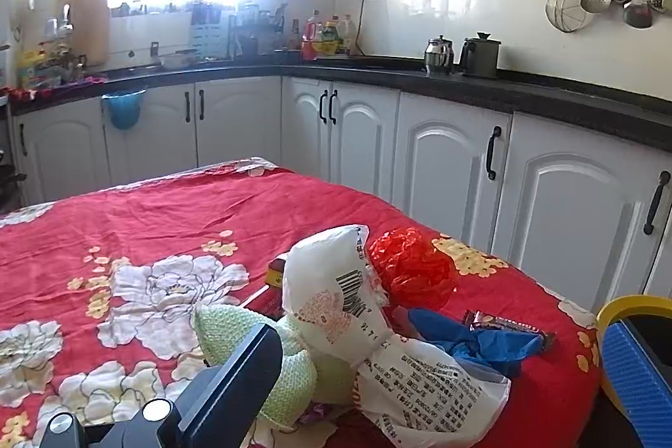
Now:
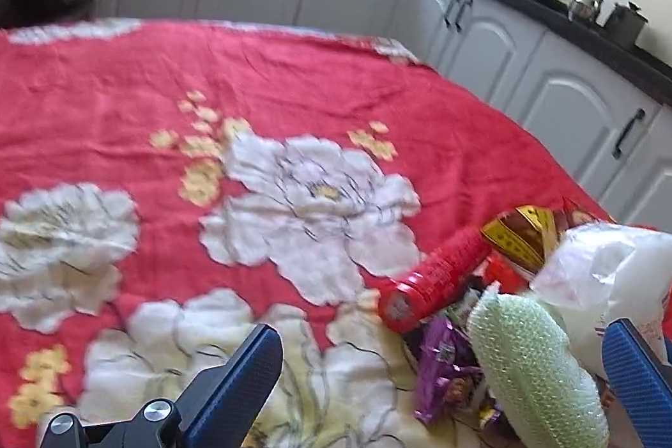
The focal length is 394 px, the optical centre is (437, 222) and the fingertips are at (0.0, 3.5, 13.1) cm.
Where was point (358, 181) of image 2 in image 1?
[203, 276]
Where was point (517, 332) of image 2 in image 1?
[214, 329]
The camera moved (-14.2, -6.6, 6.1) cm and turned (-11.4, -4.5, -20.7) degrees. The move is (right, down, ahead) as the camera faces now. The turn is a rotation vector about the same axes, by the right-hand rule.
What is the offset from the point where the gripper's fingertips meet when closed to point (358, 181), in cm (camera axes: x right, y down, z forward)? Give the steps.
Same point in image 1: (203, 276)
Lens distortion: too large to triangulate
Depth by eye ≈ 30.3 cm
Right of the camera = (x - centre x) × depth / focal length = (358 - 437) × 30.3 / 394 = -6.1 cm
Down from the camera = (y - centre y) × depth / focal length = (181 - 222) × 30.3 / 394 = -3.2 cm
From the fingertips = (right, down, depth) - fingertips = (-6.1, -3.2, 30.3) - (0.0, 3.5, 13.1) = (-6.1, -6.7, 17.2) cm
Would closing now pinch that exact spot? no
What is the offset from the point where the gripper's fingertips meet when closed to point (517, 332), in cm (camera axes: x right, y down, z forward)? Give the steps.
Same point in image 1: (214, 329)
Lens distortion: too large to triangulate
Depth by eye ≈ 13.2 cm
Right of the camera ≈ 2.8 cm
Down from the camera ≈ 3.8 cm
From the fingertips = (right, down, depth) - fingertips = (2.8, 3.8, 13.2) - (0.0, 3.5, 13.1) = (2.8, 0.3, 0.1) cm
Would closing now pinch that exact spot? maybe
